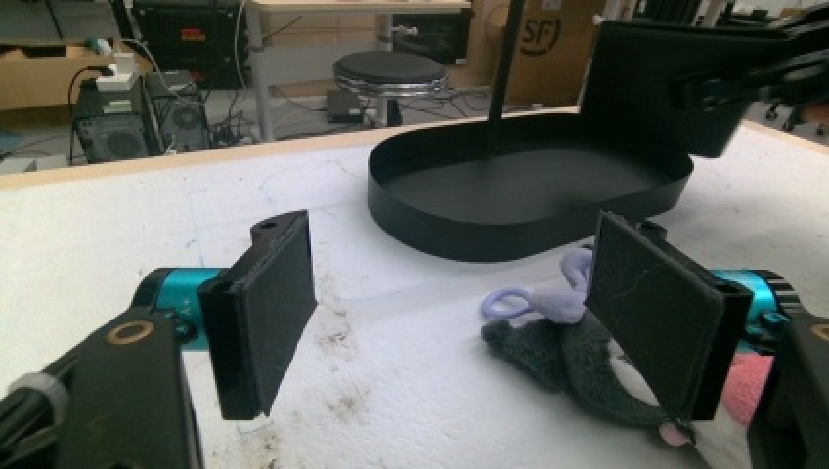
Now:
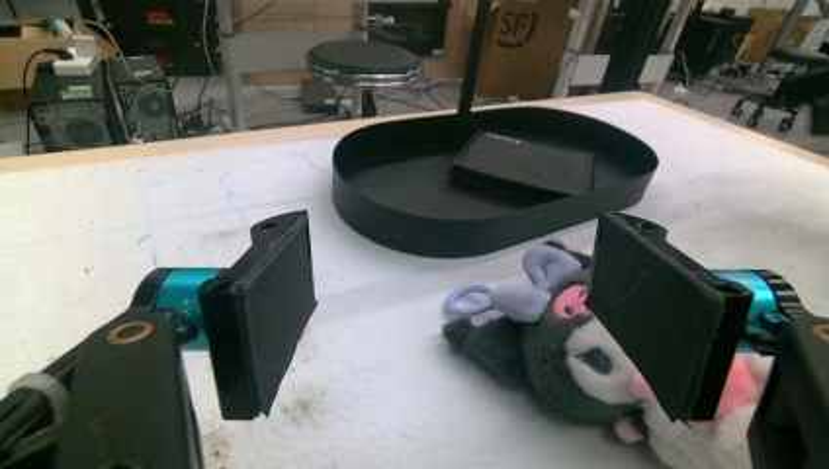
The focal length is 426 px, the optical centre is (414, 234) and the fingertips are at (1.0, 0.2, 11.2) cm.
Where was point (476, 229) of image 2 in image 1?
[511, 233]
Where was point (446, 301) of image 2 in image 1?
[483, 304]
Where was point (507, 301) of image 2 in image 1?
[546, 304]
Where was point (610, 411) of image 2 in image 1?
[655, 413]
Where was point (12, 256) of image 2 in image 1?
[73, 260]
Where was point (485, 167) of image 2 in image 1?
[517, 172]
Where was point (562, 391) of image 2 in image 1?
[604, 393]
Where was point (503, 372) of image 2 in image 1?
[544, 373]
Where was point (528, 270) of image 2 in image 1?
[567, 273]
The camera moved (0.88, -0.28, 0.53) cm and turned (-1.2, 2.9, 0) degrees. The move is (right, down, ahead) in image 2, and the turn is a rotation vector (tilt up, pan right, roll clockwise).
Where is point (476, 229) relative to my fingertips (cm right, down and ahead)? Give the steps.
Same point in image 1: (511, 233)
Lens distortion: small
Without the rotation = (511, 233) rotated by (1.2, -2.9, 0) degrees = (489, 224)
Disparity in x = 489 − 476 = 13 px
Pixels from centre = 489 − 414 = 75 px
Depth = (focal length × move right − pixels from centre × move ahead) ÷ disparity = (426 × 0.88 − 75 × 0.53) ÷ 13 = (374.88 − 39.75) ÷ 13 = 335.13 ÷ 13 = 25.8 cm
Right of the camera = (x − centre x) × depth ÷ focal length = (476 − 414) × 25.8 ÷ 426 = 3.8 cm
Down from the camera = (y − centre y) × depth ÷ focal length = (229 − 234) × 25.8 ÷ 426 = -0.3 cm
From the fingertips = (right, down, depth) − fingertips = (3.8, -0.3, 25.8) − (1.0, 0.2, 11.2) = (2.8, -0.5, 14.6) cm
Between the fingers? no
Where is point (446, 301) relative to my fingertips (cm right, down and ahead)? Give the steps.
Same point in image 1: (483, 304)
Lens distortion: small
Without the rotation = (483, 304) rotated by (1.2, -2.9, 0) degrees = (461, 294)
Disparity in x = 461 − 446 = 15 px
Pixels from centre = 461 − 414 = 47 px
Depth = (focal length × move right − pixels from centre × move ahead) ÷ disparity = (426 × 0.88 − 47 × 0.53) ÷ 15 = (374.88 − 24.91) ÷ 15 = 349.97 ÷ 15 = 23.3 cm
Right of the camera = (x − centre x) × depth ÷ focal length = (446 − 414) × 23.3 ÷ 426 = 1.8 cm
Down from the camera = (y − centre y) × depth ÷ focal length = (301 − 234) × 23.3 ÷ 426 = 3.7 cm
From the fingertips = (right, down, depth) − fingertips = (1.8, 3.7, 23.3) − (1.0, 0.2, 11.2) = (0.8, 3.5, 12.1) cm
Between the fingers? no
